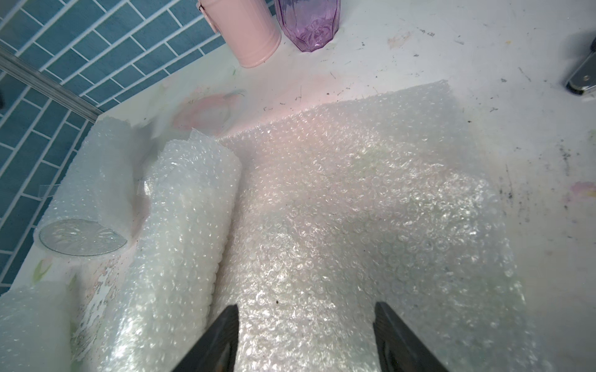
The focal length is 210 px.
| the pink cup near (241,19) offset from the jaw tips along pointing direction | 33.6cm |
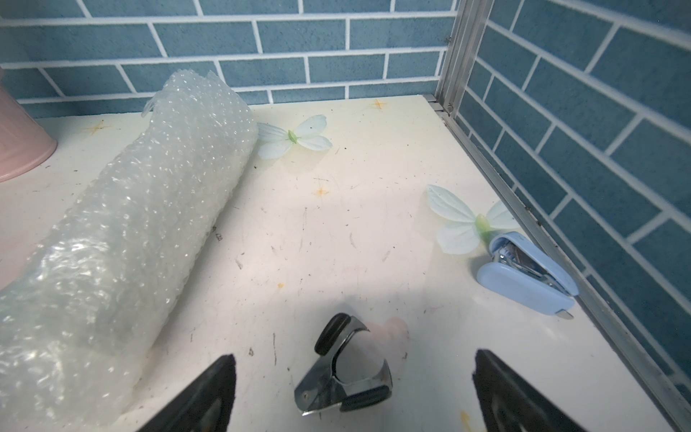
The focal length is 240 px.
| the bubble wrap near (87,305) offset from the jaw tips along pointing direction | 2.6cm |
